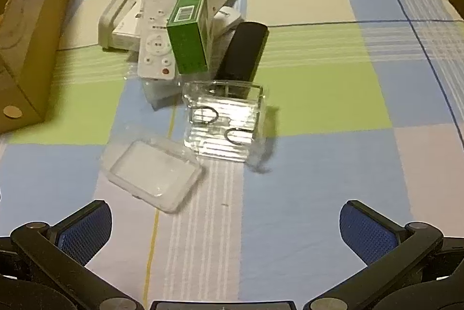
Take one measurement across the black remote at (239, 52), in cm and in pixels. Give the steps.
Real size ~ 4.1 cm
Endpoints: (227, 47), (259, 60)
Size in the image = sqrt((259 - 227)**2 + (60 - 47)**2) = 35 px
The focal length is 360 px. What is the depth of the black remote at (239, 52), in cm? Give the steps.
Distance from the camera = focal length * real size / size in the image = 360 * 4.1 / 35 = 42.2 cm
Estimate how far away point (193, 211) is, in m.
0.309
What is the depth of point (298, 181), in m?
0.312
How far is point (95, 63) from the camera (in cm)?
46.2
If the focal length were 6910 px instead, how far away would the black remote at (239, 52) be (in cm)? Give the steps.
Distance from the camera = focal length * real size / size in the image = 6910 * 4.1 / 35 = 809.5 cm
